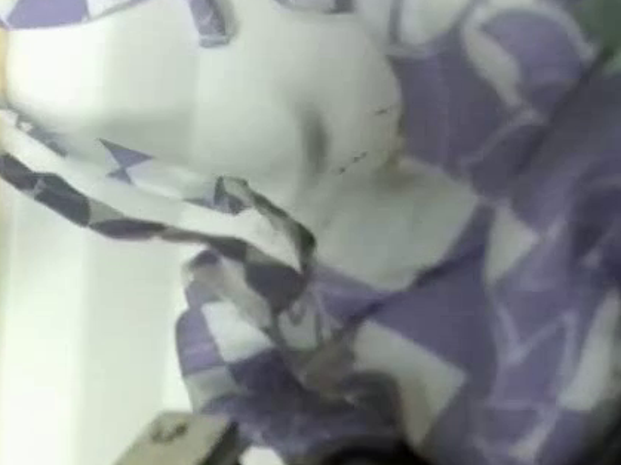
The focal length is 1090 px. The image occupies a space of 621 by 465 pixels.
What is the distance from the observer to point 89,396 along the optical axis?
262 millimetres

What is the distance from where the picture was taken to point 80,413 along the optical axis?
263 millimetres

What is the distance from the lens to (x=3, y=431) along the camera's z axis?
0.876 feet

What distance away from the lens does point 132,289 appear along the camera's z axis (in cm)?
25.6

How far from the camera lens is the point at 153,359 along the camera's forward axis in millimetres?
261

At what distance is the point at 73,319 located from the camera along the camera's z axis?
0.258 m

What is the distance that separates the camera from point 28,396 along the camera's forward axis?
263 millimetres
